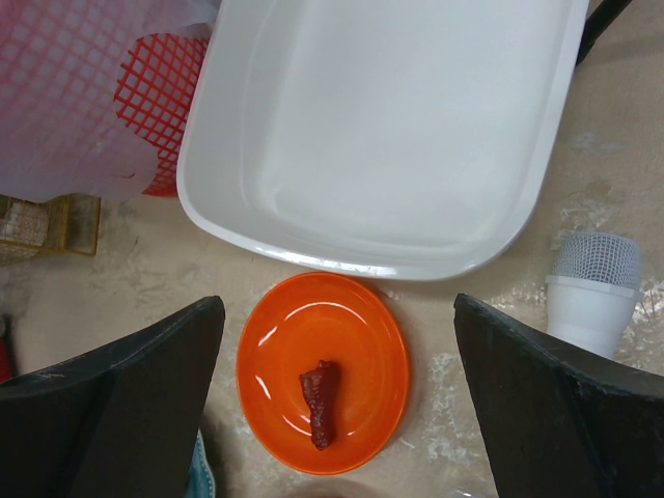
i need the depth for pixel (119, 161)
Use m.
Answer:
Along the camera's viewing axis, pixel (119, 161) is 0.312 m out.
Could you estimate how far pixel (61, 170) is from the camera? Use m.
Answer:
The distance between the lens and pixel (61, 170) is 0.283 m.
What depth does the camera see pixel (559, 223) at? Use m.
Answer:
Pixel (559, 223) sits 0.273 m from the camera.
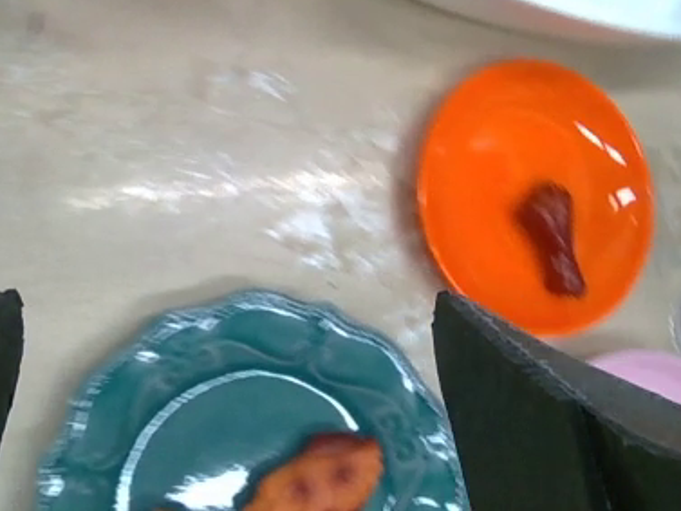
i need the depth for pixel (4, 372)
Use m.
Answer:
Along the camera's viewing axis, pixel (4, 372) is 0.133 m out.
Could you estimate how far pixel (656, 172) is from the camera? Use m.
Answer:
The distance between the lens and pixel (656, 172) is 0.450 m.
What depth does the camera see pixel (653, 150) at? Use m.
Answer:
Pixel (653, 150) sits 0.449 m from the camera.
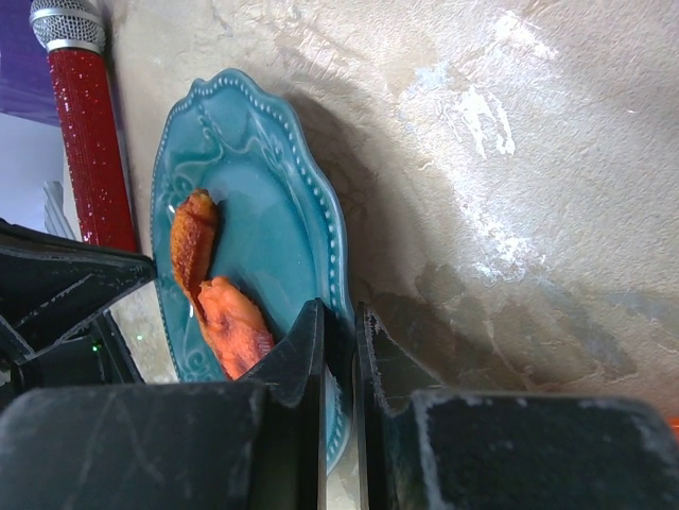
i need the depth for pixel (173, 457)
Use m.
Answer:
Along the camera's viewing axis, pixel (173, 457) is 0.031 m out.
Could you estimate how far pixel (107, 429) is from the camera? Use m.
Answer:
The distance between the lens and pixel (107, 429) is 0.032 m.
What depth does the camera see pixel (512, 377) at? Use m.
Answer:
Pixel (512, 377) sits 0.131 m from the camera.
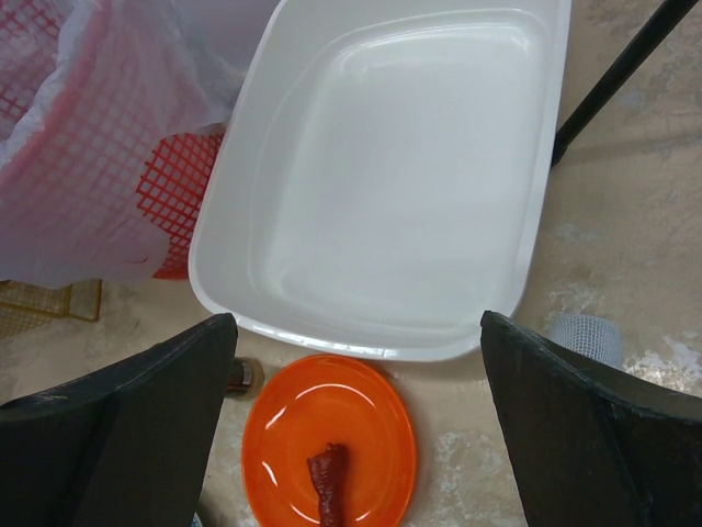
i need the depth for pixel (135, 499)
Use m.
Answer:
Along the camera's viewing axis, pixel (135, 499) is 0.086 m out.
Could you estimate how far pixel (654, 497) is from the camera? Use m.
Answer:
The distance between the lens and pixel (654, 497) is 0.064 m.
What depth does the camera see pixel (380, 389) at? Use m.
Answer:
Pixel (380, 389) sits 0.331 m from the camera.
